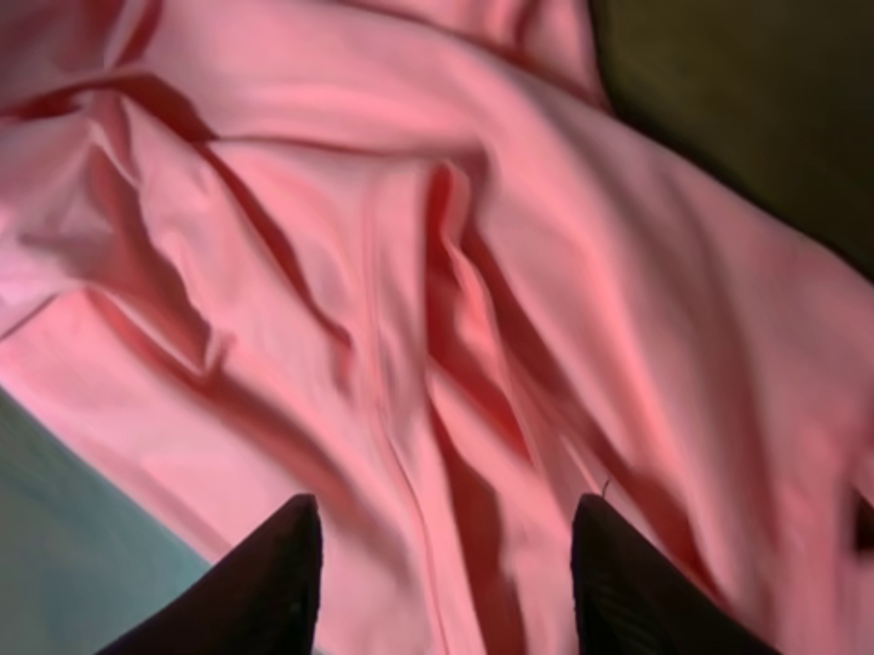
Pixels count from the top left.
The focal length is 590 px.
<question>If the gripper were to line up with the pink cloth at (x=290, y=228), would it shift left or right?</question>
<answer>left</answer>
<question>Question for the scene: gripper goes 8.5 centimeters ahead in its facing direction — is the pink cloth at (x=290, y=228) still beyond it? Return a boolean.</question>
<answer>true</answer>
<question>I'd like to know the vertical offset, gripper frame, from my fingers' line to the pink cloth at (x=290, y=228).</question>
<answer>up by 1.2 centimeters</answer>
